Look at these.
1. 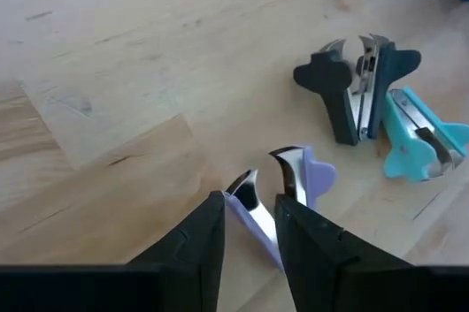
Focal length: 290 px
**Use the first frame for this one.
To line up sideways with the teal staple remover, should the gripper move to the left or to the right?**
right

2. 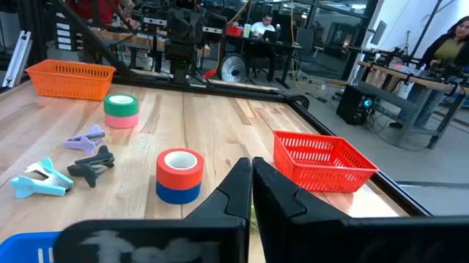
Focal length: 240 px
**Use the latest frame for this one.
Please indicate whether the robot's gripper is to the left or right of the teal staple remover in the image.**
right

